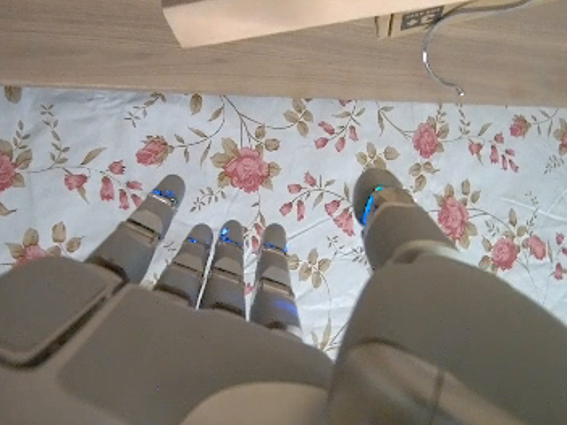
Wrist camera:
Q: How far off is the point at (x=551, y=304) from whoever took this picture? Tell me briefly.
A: That's 64.6 cm.
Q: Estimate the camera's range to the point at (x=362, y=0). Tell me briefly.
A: I'd say 17.4 cm.
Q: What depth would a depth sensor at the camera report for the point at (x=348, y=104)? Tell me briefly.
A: Depth: 55.0 cm.
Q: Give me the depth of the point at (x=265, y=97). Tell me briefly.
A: Close to 50.7 cm.
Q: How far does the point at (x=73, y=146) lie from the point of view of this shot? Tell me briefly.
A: 42.2 cm or so.
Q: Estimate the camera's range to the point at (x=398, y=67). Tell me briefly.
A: Roughly 45.6 cm.
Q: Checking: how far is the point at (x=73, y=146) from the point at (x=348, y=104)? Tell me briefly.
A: Roughly 38.1 cm.
